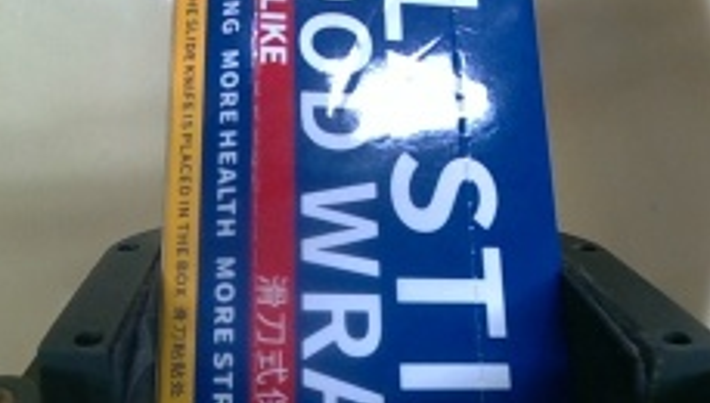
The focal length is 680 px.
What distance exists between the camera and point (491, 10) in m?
0.098

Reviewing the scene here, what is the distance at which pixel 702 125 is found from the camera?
103 mm

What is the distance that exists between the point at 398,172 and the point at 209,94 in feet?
0.089

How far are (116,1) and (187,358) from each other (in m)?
0.159

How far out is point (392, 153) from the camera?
9.0 centimetres

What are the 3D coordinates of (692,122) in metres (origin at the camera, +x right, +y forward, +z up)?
(0.049, 0.105, 0.011)

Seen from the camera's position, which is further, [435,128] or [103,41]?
[103,41]

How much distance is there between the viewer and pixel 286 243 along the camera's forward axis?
8.5cm

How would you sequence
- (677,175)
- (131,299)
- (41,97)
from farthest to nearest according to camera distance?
1. (41,97)
2. (677,175)
3. (131,299)

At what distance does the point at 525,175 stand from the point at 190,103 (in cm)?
4.5

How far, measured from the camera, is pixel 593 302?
0.084 meters

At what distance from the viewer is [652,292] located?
87 mm

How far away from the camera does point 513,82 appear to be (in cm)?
9.5

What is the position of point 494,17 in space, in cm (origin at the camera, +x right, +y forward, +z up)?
(1.9, 9.8, 2.6)

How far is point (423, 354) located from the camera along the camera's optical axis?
0.085 meters

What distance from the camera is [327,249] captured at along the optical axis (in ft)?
0.280

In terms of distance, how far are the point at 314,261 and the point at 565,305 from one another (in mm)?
33

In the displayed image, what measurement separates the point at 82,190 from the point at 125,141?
22 mm

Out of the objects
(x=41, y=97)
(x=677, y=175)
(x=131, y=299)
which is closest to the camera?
(x=131, y=299)

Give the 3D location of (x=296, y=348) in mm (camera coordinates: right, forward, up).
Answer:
(-7, 82, -18)

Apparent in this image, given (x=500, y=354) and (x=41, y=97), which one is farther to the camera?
(x=41, y=97)
